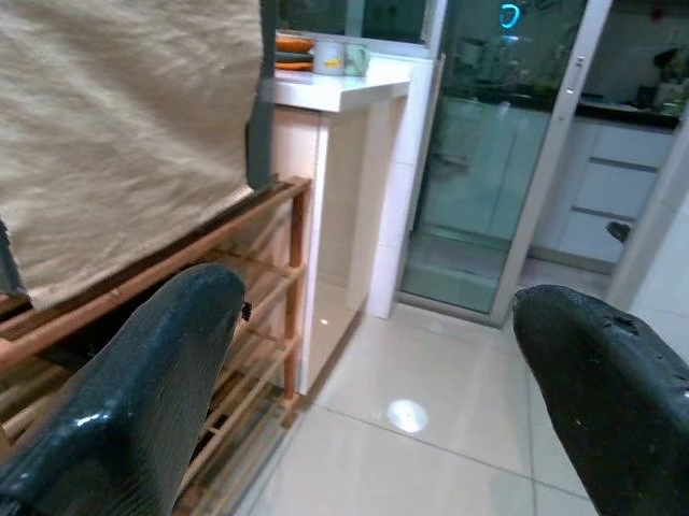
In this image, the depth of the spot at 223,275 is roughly 9 centimetres.
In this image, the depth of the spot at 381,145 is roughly 110 centimetres.
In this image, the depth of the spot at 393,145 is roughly 122 centimetres.
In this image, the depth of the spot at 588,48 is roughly 114 centimetres.
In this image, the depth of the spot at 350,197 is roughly 98 centimetres.
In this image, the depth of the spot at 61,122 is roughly 34 centimetres.
